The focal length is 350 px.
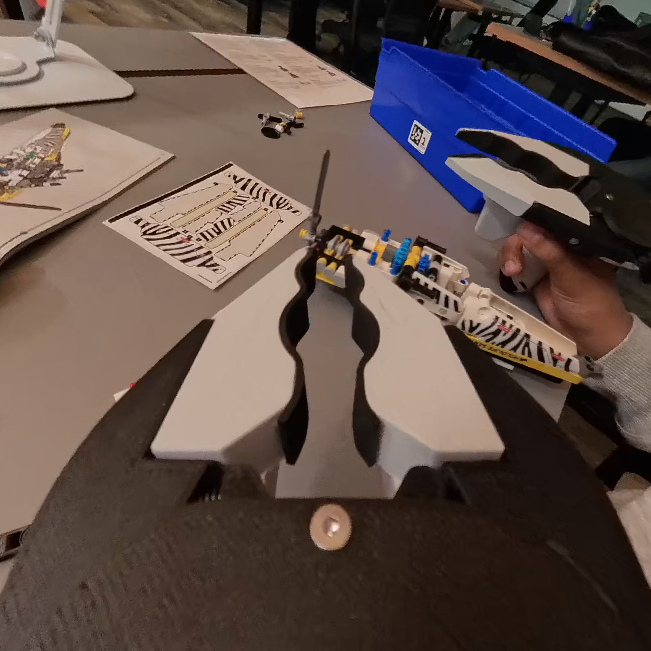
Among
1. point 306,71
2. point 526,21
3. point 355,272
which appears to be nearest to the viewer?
point 355,272

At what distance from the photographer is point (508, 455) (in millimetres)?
66

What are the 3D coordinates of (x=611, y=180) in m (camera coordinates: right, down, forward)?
(0.212, -0.109, 0.240)

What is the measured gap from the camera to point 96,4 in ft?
7.863

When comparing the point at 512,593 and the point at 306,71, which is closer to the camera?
the point at 512,593

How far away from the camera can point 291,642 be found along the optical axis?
0.147 ft

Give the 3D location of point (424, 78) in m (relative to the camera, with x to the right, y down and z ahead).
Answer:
(0.127, -0.318, 0.408)

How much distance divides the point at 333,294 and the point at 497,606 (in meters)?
0.238

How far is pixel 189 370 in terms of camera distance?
0.272ft

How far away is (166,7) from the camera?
109.47 inches

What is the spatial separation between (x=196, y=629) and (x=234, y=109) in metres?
0.505

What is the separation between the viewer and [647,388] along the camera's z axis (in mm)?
265

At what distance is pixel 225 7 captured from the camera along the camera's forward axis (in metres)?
3.236

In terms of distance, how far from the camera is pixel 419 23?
1933 millimetres

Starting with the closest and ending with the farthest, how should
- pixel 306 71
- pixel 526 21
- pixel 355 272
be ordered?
pixel 355 272 → pixel 306 71 → pixel 526 21

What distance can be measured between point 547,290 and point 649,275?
71 millimetres

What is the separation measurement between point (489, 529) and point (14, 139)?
0.417 metres

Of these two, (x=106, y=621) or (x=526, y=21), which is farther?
(x=526, y=21)

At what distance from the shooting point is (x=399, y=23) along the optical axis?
1.845 metres

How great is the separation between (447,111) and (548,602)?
0.472 metres

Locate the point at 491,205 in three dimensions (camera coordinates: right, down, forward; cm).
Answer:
(12.4, -9.1, 24.6)

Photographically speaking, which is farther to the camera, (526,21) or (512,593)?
(526,21)
